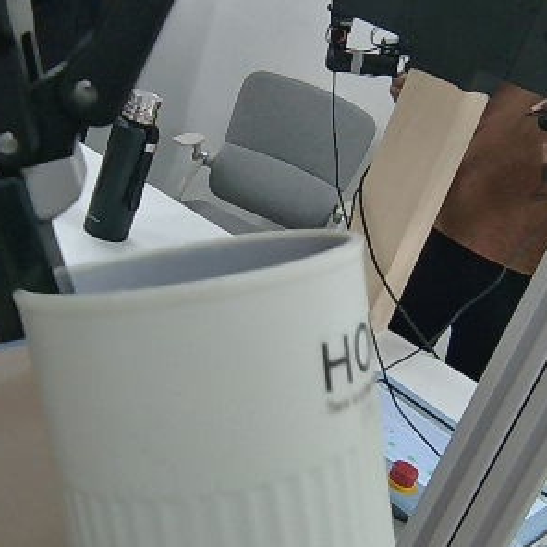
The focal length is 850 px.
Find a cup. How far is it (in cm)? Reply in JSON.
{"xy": [206, 374], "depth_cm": 18.9}
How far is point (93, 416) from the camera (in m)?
0.199
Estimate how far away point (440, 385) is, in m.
1.233
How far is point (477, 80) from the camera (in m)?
1.168
